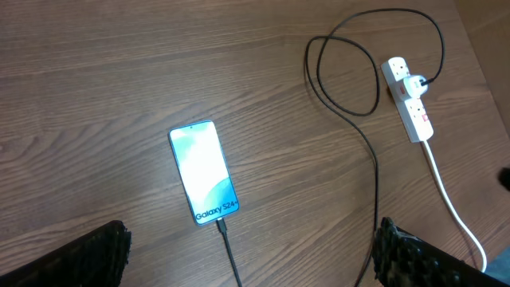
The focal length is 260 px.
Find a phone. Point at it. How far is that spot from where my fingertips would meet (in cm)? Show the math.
Where the fingertips would meet: at (253, 235), depth ~ 9.5 cm
Phone: at (199, 155), depth ~ 42.0 cm
Forward = object depth - fingertip depth = 42.0 - 9.5 = 32.5 cm
Right of the fingertips ~ -9.0 cm
Down from the fingertips ~ -1.5 cm
Total distance = sqrt(forward**2 + right**2 + down**2) = sqrt(32.5**2 + (-9.0)**2 + (-1.5)**2) = 33.8 cm
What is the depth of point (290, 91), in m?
0.52
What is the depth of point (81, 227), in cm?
35.2
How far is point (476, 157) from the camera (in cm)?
69.8
